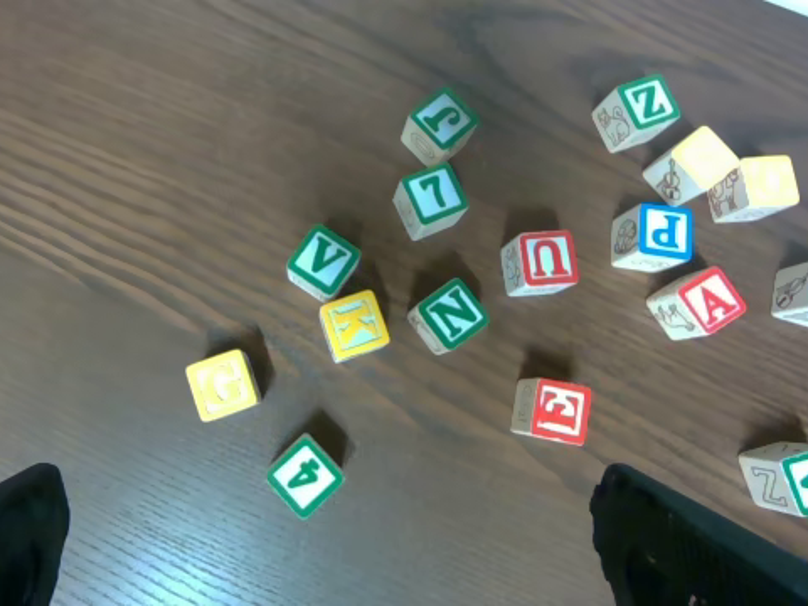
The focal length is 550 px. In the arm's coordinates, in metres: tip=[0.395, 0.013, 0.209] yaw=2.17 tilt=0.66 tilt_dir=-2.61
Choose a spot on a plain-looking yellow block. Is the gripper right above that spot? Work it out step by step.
Plain-looking yellow block: at (217, 376)
Going straight down, the gripper lands at: (304, 442)
Gap right in the image ≈ -0.044 m
Gap up in the image ≈ 0.033 m
Image right, in the arm's axes = (cos(yaw), sin(yaw)) = (cos(2.17), sin(2.17)) = (-0.564, 0.826)
Image up, in the arm's axes = (-sin(yaw), cos(yaw)) = (-0.826, -0.564)
Move = gap right * image right + gap up * image up = -0.044 * (-0.564, 0.826) + 0.033 * (-0.826, -0.564) = (-0.002, -0.055) m
Goal = tip + move = (0.395, 0.013) + (-0.002, -0.055) = (0.393, -0.042) m
Distance to move = sqrt((-0.002)^2 + (-0.055)^2) = 0.055 m
Lined up (within 0.02 m)? 0.055 >= 0.02, so no
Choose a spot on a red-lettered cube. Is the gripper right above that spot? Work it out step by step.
Red-lettered cube: at (551, 411)
Going straight down, the gripper lands at: (304, 442)
Gap right in the image ≈ 0.128 m
Gap up in the image ≈ 0.015 m
Image right, in the arm's axes = (cos(yaw), sin(yaw)) = (cos(2.17), sin(2.17)) = (-0.564, 0.826)
Image up, in the arm's axes = (-sin(yaw), cos(yaw)) = (-0.826, -0.564)
Move = gap right * image right + gap up * image up = 0.128 * (-0.564, 0.826) + 0.015 * (-0.826, -0.564) = (-0.085, 0.097) m
Goal = tip + move = (0.395, 0.013) + (-0.085, 0.097) = (0.310, 0.110) m
Distance to move = sqrt((-0.085)^2 + 0.097^2) = 0.129 m
Lined up (within 0.02 m)? 0.129 >= 0.02, so no
